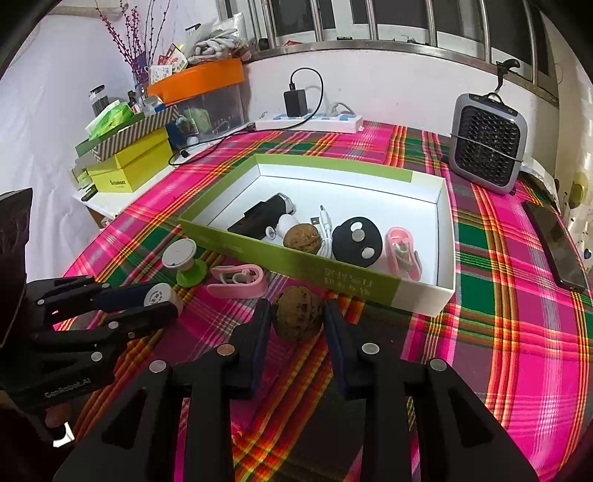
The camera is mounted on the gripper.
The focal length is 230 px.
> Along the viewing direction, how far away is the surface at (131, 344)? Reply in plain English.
The camera is separated from the surface at (131, 344) by 14.9 cm.
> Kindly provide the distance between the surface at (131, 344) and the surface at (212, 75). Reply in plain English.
The estimated distance from the surface at (212, 75) to the surface at (131, 344) is 57.6 cm.
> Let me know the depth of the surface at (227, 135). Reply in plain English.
From the viewpoint of this photo, the surface at (227, 135) is 53.3 cm away.
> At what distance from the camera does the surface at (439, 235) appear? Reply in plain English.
Looking through the camera, the surface at (439, 235) is about 18.8 cm away.
